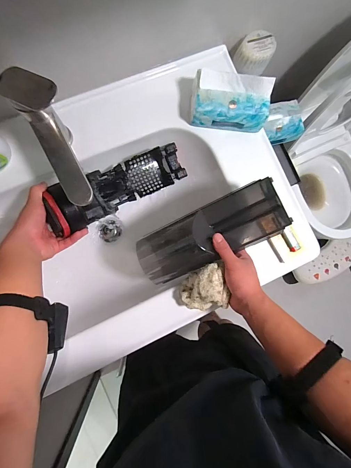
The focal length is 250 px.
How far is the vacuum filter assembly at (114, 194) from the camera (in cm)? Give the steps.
Edges: (46, 218), (177, 152)
Actual size ≈ 31.3 cm
Size in the image = √((177 - 46)² + (218 - 152)²) = 147 px
Distance = focal length · actual size / size in the image = 250 · 31.3 / 147 = 53.2 cm
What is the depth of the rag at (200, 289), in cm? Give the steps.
Edges: (178, 292), (229, 292)
Actual size ≈ 9.4 cm
Size in the image = 229 - 178 = 51 px
Distance = focal length · actual size / size in the image = 250 · 9.4 / 51 = 46.1 cm
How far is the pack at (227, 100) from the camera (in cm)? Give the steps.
Edges: (192, 96), (269, 106)
Actual size ≈ 15.5 cm
Size in the image = √((269 - 192)² + (106 - 96)²) = 78 px
Distance = focal length · actual size / size in the image = 250 · 15.5 / 78 = 49.7 cm
